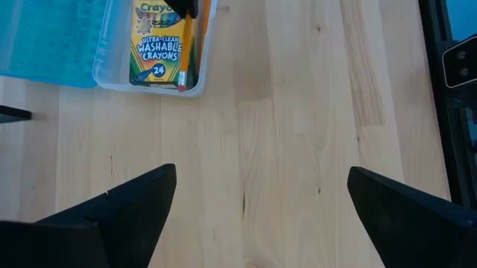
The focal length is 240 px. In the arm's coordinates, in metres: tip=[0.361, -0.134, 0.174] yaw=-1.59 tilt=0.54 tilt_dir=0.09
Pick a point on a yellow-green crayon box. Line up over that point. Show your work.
Yellow-green crayon box: pixel (158, 23)
Going straight down, the gripper lands at: (260, 181)
Offset right in the picture: about -0.111 m
Offset up in the picture: about 0.175 m
Picture right, in the arm's axes = (cos(yaw), sin(yaw)) = (cos(-1.59), sin(-1.59)) = (-0.019, -1.000)
Picture up, in the arm's axes = (-sin(yaw), cos(yaw)) = (1.000, -0.019)
Move = offset right * picture right + offset up * picture up = -0.111 * (-0.019, -1.000) + 0.175 * (1.000, -0.019) = (0.177, 0.108) m
New position = tip + move = (0.361, -0.134) + (0.177, 0.108) = (0.538, -0.026) m
Length of the move = sqrt(0.177^2 + 0.108^2) = 0.207 m
Lined up before moving (within 0.02 m)? 0.207 >= 0.02, so no
